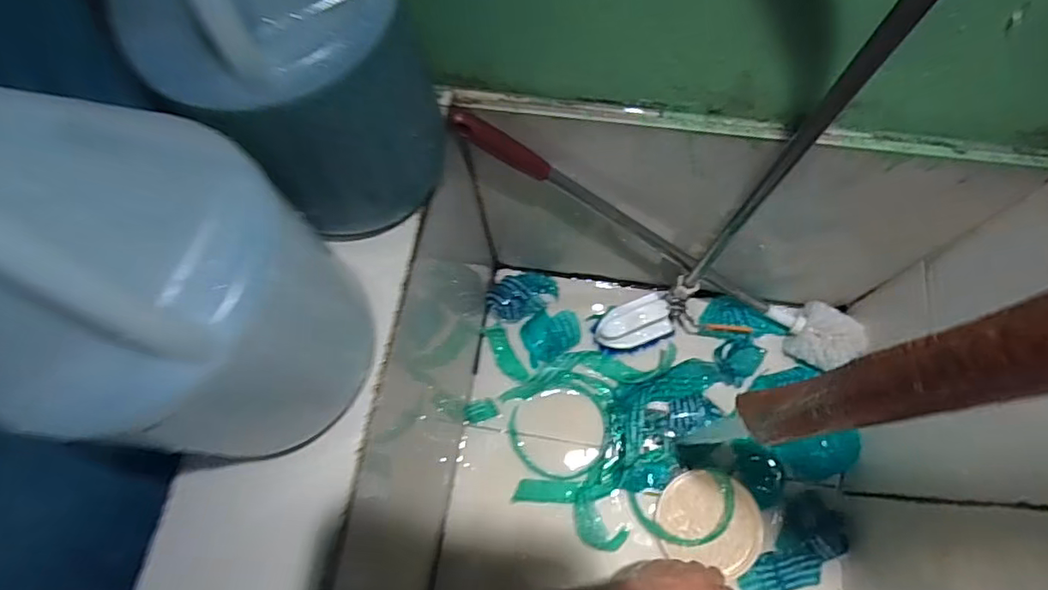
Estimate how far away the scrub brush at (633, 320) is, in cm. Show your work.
Opposite edges: (594, 339), (670, 309)
Actual span across the line of sight ≈ 11.0 cm
Span in the image = √((670 - 594)² + (339 - 309)²) = 82 px
Focal length ≈ 550 px
Distance from the camera = focal length · actual span / span in the image = 550 · 11.0 / 82 = 73.8 cm
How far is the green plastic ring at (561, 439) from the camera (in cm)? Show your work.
Opposite edges: (506, 433), (604, 433)
Actual span across the line of sight ≈ 12.6 cm
Span in the image = 604 - 506 = 98 px
Distance from the camera = focal length · actual span / span in the image = 550 · 12.6 / 98 = 70.7 cm
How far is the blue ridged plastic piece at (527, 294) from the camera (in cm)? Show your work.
Opposite edges: (487, 308), (555, 281)
Actual span across the line of sight ≈ 10.0 cm
Span in the image = √((555 - 487)² + (308 - 281)²) = 73 px
Distance from the camera = focal length · actual span / span in the image = 550 · 10.0 / 73 = 75.3 cm
